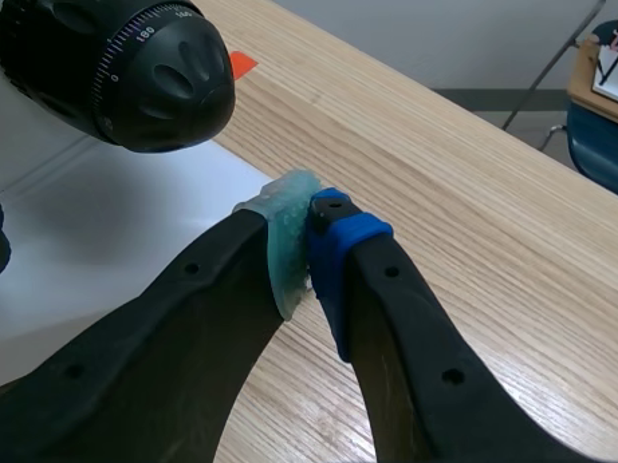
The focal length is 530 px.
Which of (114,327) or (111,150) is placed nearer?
(114,327)

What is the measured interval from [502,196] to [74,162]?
240mm

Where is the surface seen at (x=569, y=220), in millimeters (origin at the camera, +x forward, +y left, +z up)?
(318, -164, 7)

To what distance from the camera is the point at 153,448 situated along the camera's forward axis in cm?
7.9

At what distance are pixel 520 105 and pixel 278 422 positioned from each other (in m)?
1.337

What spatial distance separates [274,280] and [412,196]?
8.43 inches

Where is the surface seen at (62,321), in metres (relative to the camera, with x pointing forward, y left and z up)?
(0.204, 0.091, -0.033)

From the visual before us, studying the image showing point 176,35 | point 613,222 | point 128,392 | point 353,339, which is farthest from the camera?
point 613,222

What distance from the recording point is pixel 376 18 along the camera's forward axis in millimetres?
1123

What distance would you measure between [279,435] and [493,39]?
1177mm

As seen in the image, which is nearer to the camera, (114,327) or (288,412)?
(114,327)

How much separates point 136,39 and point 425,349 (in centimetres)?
12.0

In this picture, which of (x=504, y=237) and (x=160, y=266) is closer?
(x=160, y=266)

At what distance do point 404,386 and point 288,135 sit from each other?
0.274 meters

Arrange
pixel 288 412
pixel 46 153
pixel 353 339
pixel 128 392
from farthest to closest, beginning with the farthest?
1. pixel 288 412
2. pixel 46 153
3. pixel 353 339
4. pixel 128 392

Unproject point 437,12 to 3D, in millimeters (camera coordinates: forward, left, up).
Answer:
(1119, -286, 489)

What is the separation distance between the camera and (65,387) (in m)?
0.068

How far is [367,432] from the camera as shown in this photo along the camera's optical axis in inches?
9.35

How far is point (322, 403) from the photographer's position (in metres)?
0.242

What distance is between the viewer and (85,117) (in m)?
0.158

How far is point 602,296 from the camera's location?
290 millimetres

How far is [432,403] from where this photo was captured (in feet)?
0.208

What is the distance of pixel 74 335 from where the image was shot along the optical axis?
214 mm
